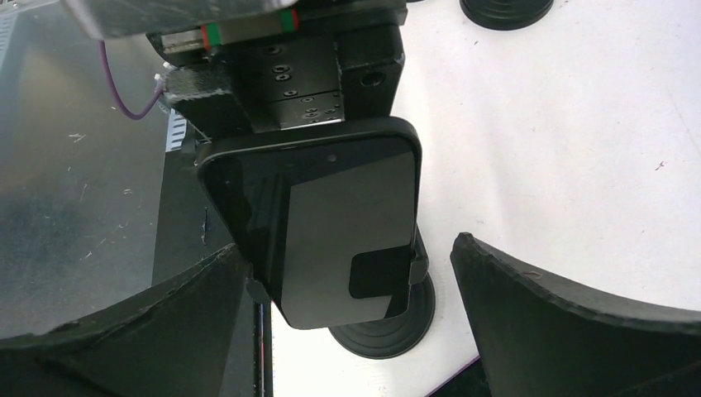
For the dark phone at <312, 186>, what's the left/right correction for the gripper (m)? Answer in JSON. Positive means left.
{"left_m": 0.011}
